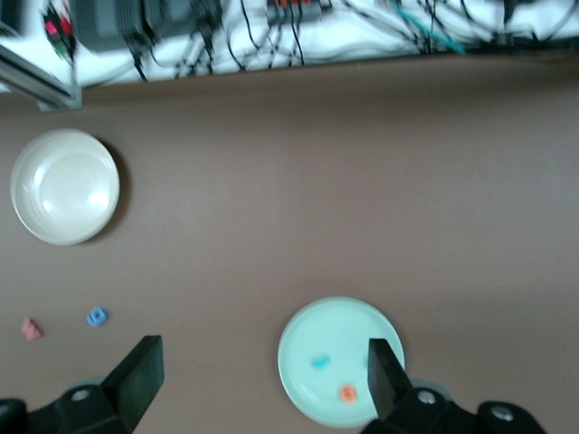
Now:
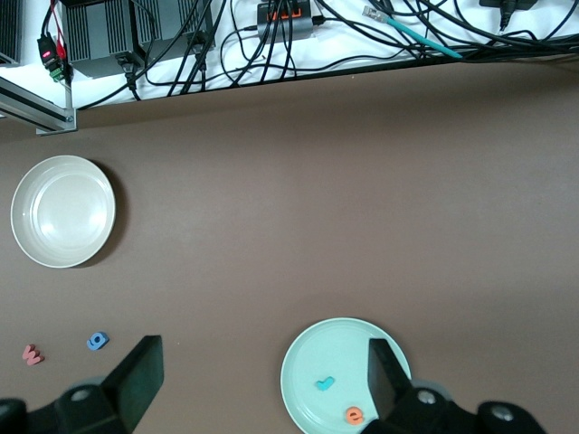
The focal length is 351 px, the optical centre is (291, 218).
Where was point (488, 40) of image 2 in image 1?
[492, 38]
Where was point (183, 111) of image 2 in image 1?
[189, 93]
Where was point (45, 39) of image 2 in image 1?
[50, 13]
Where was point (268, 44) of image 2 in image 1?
[276, 31]
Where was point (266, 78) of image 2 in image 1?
[274, 65]
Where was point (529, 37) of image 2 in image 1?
[531, 36]
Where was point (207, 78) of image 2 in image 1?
[215, 62]
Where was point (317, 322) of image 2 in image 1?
[314, 301]
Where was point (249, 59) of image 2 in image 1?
[257, 45]
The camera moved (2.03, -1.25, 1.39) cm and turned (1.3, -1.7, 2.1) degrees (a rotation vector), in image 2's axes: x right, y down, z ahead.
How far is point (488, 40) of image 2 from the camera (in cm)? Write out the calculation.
Same point in image 1: (492, 38)
Lens distortion: small
Without the rotation = (492, 38) rotated by (-1.3, 1.7, -2.1) degrees = (497, 38)
Shift in x = 497 - 488 = 9 px, too small to triangulate
Depth by eye ≈ 56.3 cm
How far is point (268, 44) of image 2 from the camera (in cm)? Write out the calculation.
Same point in image 1: (276, 31)
Lens distortion: small
Without the rotation = (276, 31) rotated by (-1.3, 1.7, -2.1) degrees = (280, 42)
Shift in x = 280 - 268 = 12 px
Pixels from centre = 280 - 291 = -11 px
Depth = (focal length · move right - pixels from centre · move ahead) / shift = (351 · 2.03 - (-11) · 1.39) / 12 = (712.53 - (-15.29)) / 12 = 727.82 / 12 = 60.7 cm
